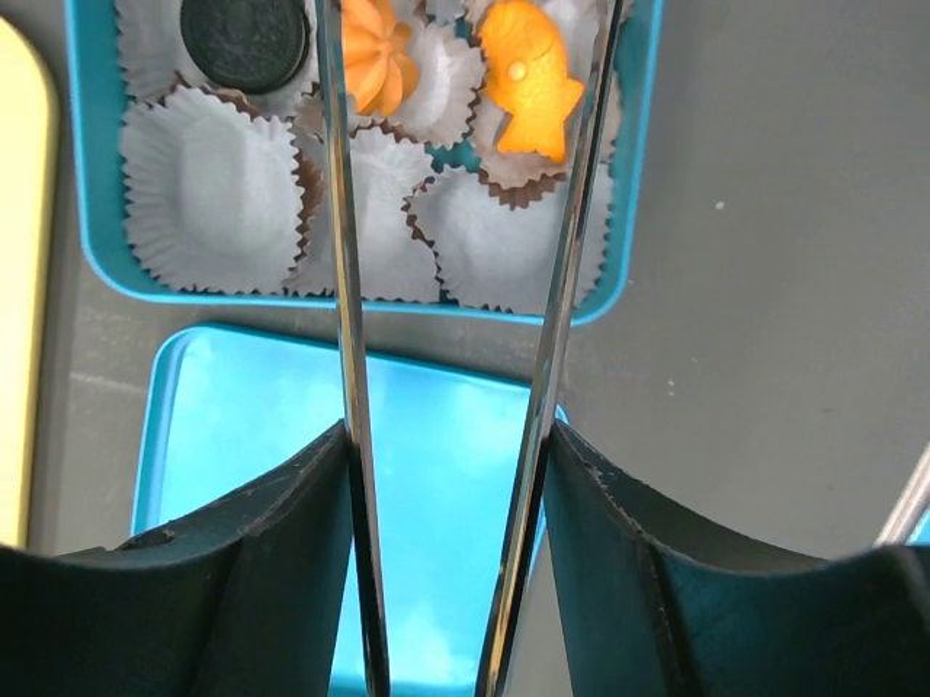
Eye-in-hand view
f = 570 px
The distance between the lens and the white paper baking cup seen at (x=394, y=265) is 8.8 in.
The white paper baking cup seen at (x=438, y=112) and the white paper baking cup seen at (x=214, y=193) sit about 3.8 in from each other.
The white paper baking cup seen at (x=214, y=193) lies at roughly 9.1 in from the camera.
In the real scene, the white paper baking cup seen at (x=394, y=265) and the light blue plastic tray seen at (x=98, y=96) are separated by 4.4 in, point to point.
